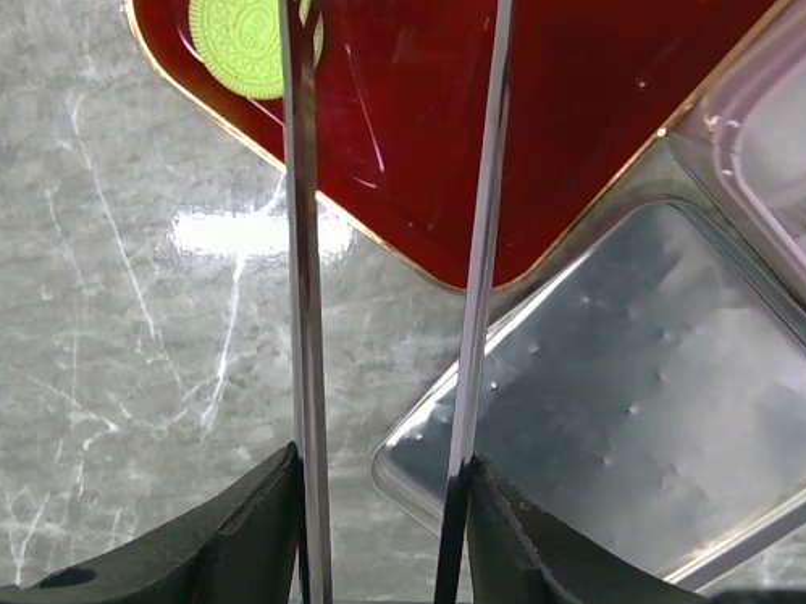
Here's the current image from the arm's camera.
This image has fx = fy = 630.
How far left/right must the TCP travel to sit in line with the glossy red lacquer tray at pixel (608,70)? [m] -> The lateral shift required before the jaws line up with the glossy red lacquer tray at pixel (608,70) is 0.073 m right.
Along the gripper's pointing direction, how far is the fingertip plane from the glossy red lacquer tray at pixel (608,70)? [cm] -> The approach depth from the fingertips to the glossy red lacquer tray at pixel (608,70) is about 14.4 cm.
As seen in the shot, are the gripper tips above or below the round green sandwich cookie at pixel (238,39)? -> In the shot, the gripper tips are below the round green sandwich cookie at pixel (238,39).
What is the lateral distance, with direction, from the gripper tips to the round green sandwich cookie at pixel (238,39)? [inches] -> Compared with the fingertips, the round green sandwich cookie at pixel (238,39) sits off to the side by 2.1 in left.
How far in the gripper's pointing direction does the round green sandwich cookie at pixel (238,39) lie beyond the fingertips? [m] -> The approach depth from the fingertips to the round green sandwich cookie at pixel (238,39) is about 0.142 m.
